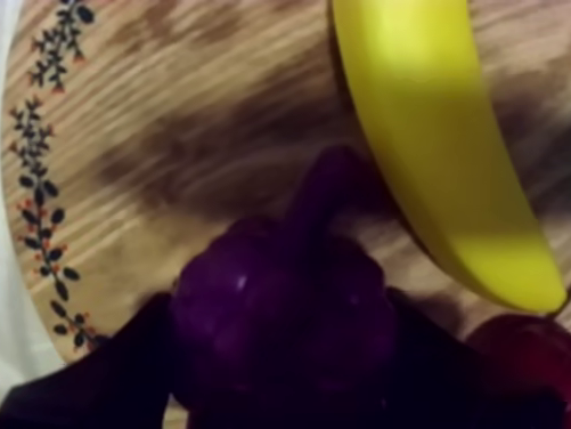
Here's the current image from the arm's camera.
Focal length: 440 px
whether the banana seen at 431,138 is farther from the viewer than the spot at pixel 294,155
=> no
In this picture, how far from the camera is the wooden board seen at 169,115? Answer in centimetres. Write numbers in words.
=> fourteen centimetres
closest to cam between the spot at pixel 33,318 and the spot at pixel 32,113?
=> the spot at pixel 32,113
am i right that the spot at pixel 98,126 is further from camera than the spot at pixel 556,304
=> yes
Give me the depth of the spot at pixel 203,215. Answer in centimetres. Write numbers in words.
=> fifteen centimetres
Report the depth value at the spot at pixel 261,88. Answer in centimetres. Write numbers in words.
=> fourteen centimetres
